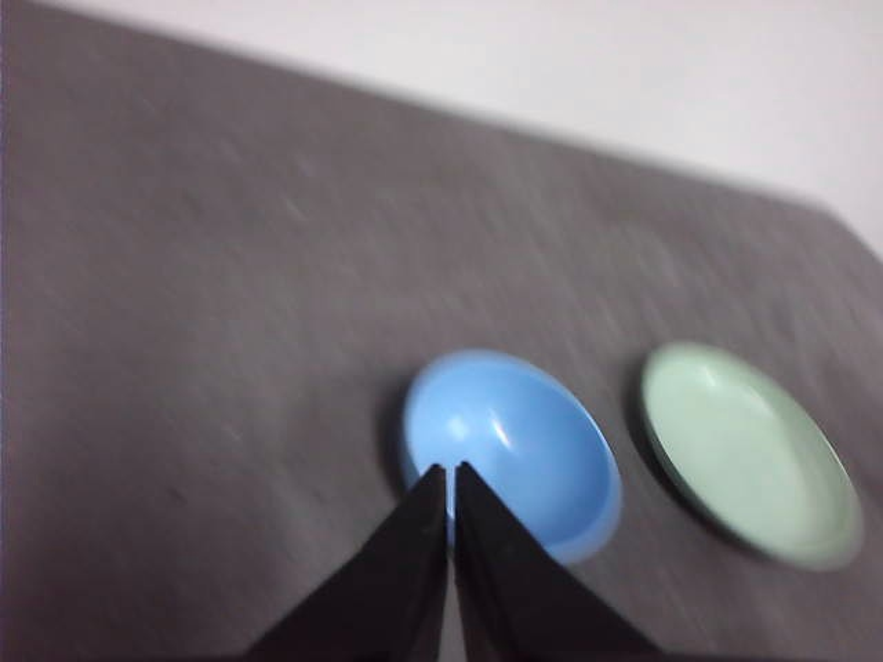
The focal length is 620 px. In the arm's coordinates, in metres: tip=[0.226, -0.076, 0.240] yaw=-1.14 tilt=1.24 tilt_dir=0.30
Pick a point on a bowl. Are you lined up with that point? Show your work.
Bowl: pixel (513, 447)
Going straight down, the gripper lands: below the image
Offset right in the image ≈ 0.119 m
Offset up in the image ≈ 0.193 m
Image right, in the arm's axes = (cos(yaw), sin(yaw)) = (cos(-1.14), sin(-1.14)) = (0.418, -0.909)
Image up, in the arm's axes = (-sin(yaw), cos(yaw)) = (0.909, 0.418)
Move = offset right × image right + offset up × image up = 0.119 × (0.418, -0.909) + 0.193 × (0.909, 0.418) = (0.225, -0.027) m
New position = tip + move = (0.226, -0.076) + (0.225, -0.027) = (0.451, -0.103) m
Distance to move = √(0.225² + (-0.027)²) = 0.227 m
Lined up (within 0.02 m)? 0.227 ≥ 0.02, so no
